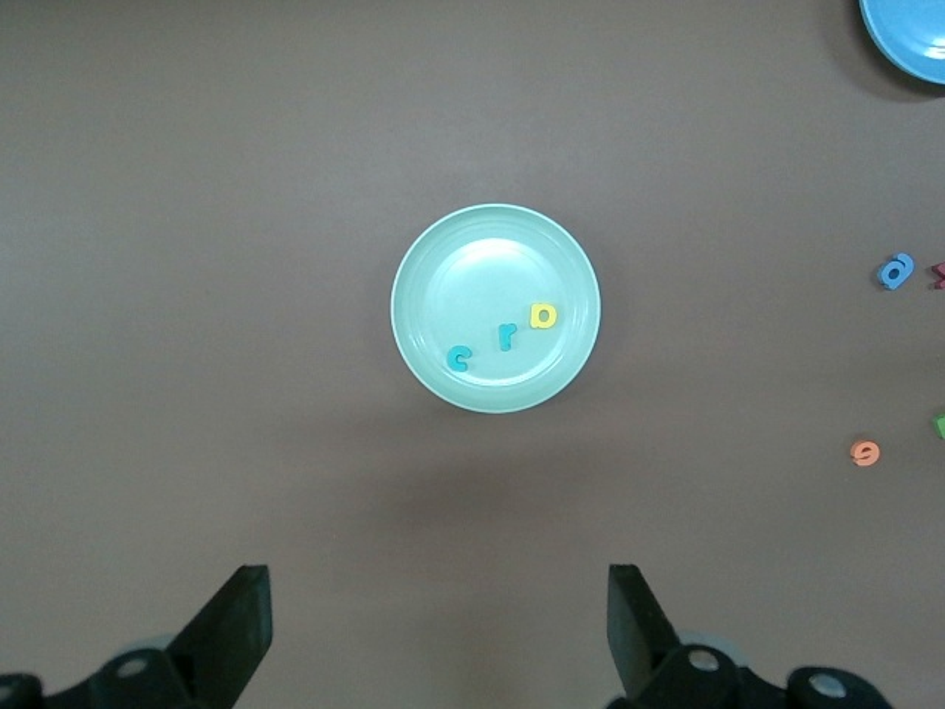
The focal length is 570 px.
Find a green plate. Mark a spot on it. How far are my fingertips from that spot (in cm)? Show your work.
Where the fingertips would meet: at (441, 577), depth ≈ 16.4 cm
Green plate: at (496, 294), depth ≈ 55.7 cm
Ahead = object depth - fingertip depth = 55.7 - 16.4 = 39.3 cm
Right of the fingertips ≈ 2.9 cm
Down from the fingertips ≈ -12.6 cm
Total distance = sqrt(ahead^2 + right^2 + down^2) = sqrt(39.3^2 + 2.9^2 + (-12.6)^2) = 41.4 cm
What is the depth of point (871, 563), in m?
0.60
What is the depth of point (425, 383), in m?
0.55
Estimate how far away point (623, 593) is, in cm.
13.4
